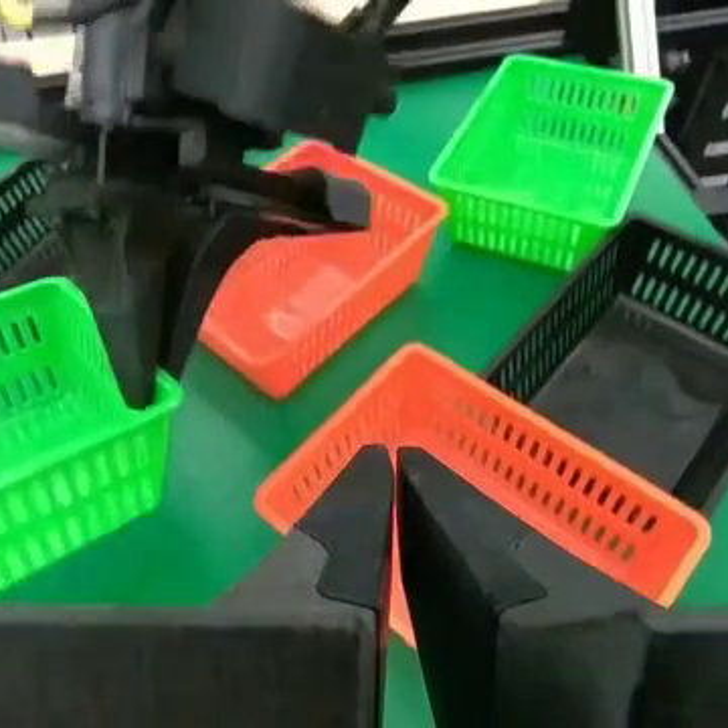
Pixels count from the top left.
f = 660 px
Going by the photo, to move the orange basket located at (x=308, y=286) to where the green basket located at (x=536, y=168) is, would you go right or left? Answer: right
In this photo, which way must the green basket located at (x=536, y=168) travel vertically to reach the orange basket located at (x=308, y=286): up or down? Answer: down
